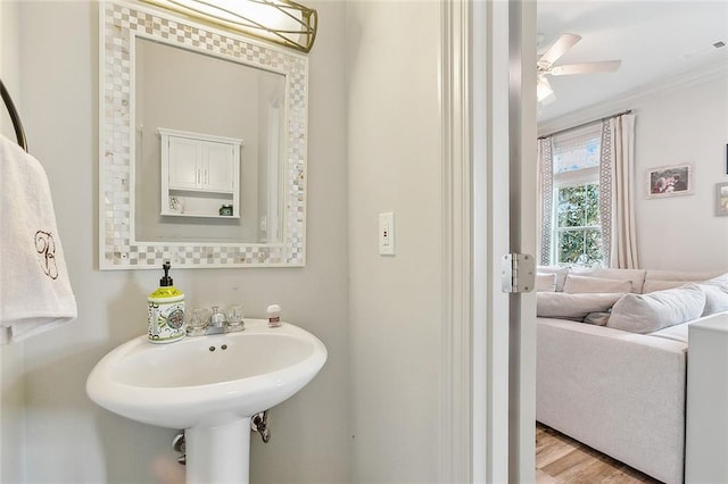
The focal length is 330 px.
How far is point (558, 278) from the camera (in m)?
3.80
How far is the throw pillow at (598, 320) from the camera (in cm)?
185.4
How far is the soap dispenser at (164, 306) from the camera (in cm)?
86.9
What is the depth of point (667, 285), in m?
2.85
